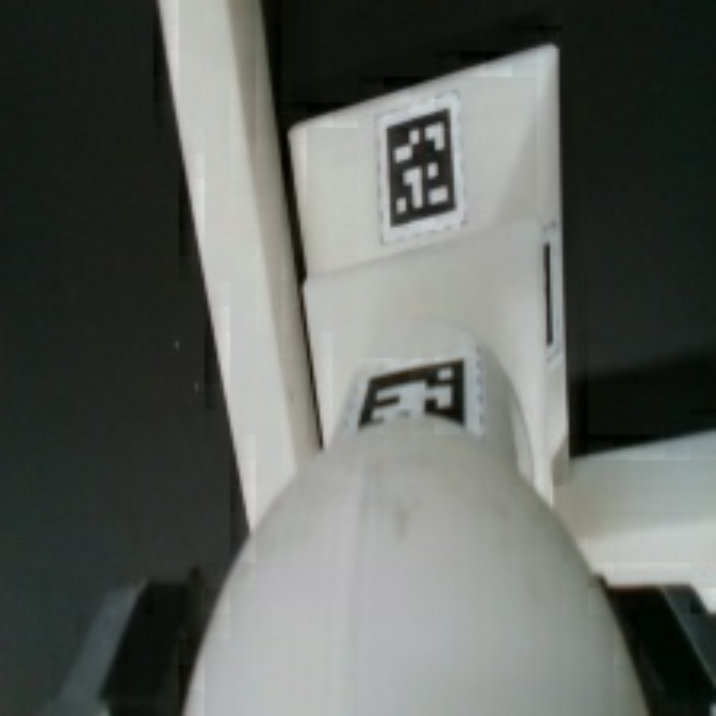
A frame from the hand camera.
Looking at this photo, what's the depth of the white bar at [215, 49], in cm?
about 14.8 centimetres
